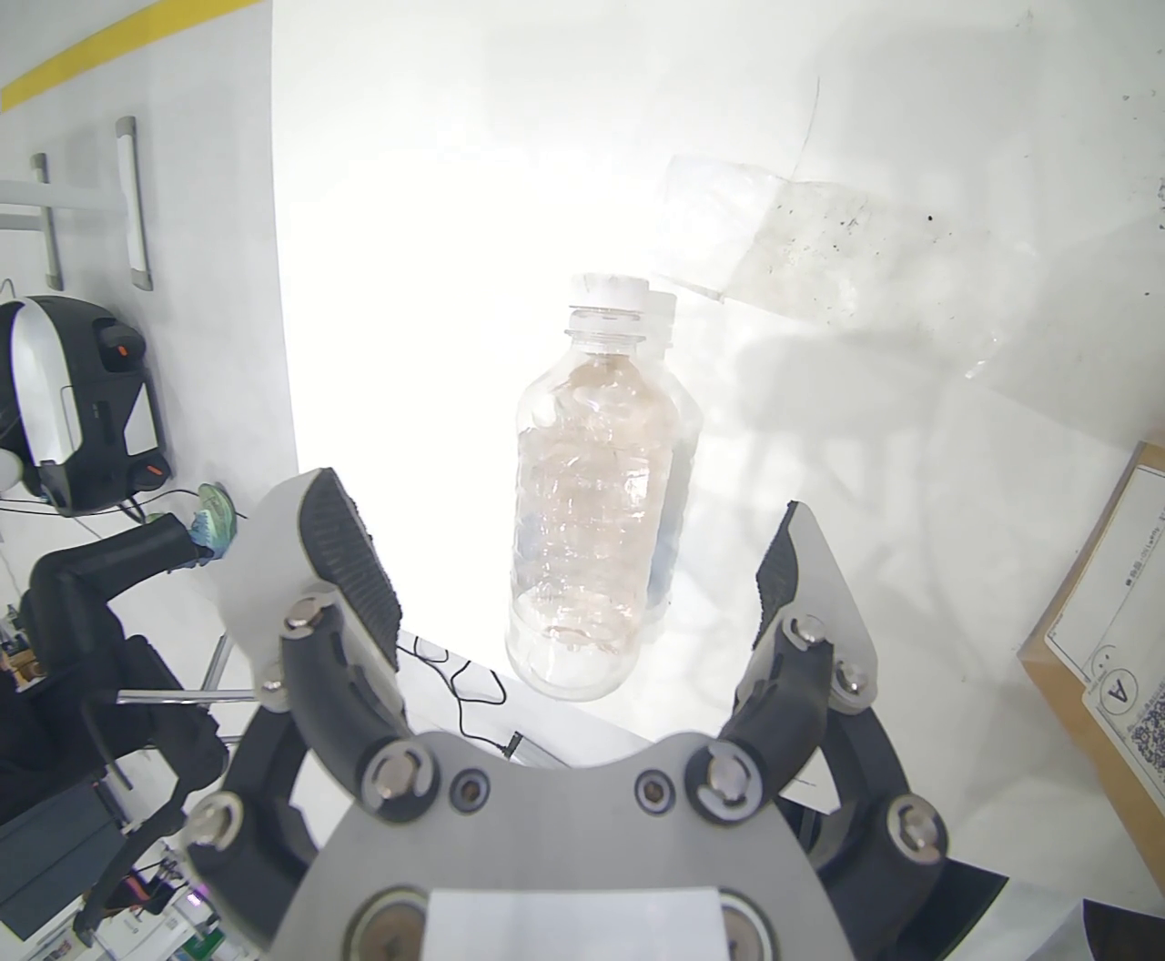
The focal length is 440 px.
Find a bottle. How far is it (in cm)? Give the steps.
Position in the image: (568, 519)
Edges: (550, 696), (621, 277)
Size in the image = sqrt((621 - 550)**2 + (696 - 277)**2) = 425 px
Actual size ~ 17.2 cm
Depth = focal length * actual size / size in the image = 440 * 17.2 / 425 = 17.8 cm
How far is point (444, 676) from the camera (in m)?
1.306
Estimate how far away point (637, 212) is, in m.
0.178
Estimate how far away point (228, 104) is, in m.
0.950
